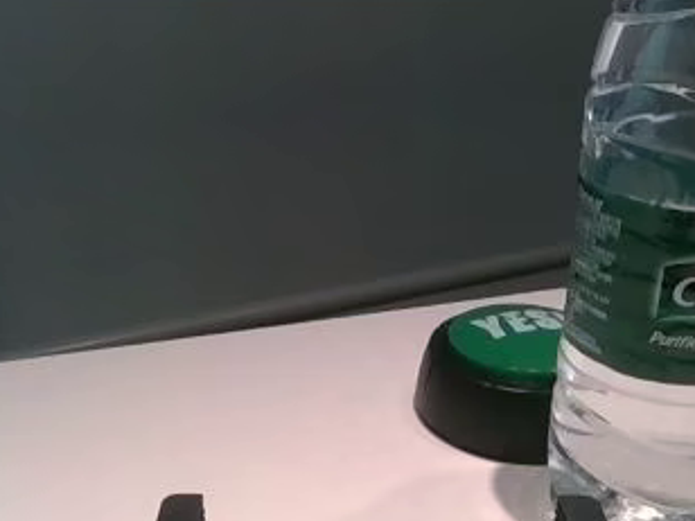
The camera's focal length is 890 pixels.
How far away does the low black-and-green button at (495,384) sit from the point where this was shot, in mm? Format: JSON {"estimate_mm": 329}
Would you say the spot at pixel (235,156) lies more than 500 mm from where the camera is? Format: JSON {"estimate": true}
Determine the distance from the spot at pixel (308,120) to the low black-and-green button at (495,384). [mm] Format: JSON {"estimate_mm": 584}
The spot at pixel (30,380) further away than the spot at pixel (308,120)? Format: JSON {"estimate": false}
Depth estimate for the spot at pixel (443,170), please. [mm] Format: JSON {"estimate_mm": 952}
Which is closer to where the photo was taken from, the spot at pixel (499,174) or the spot at pixel (242,301)? Format: JSON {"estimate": "spot at pixel (242,301)"}
Judging from the image, how far is the spot at pixel (499,174) from the spot at pixel (30,380), in mm? Format: JSON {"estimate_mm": 676}
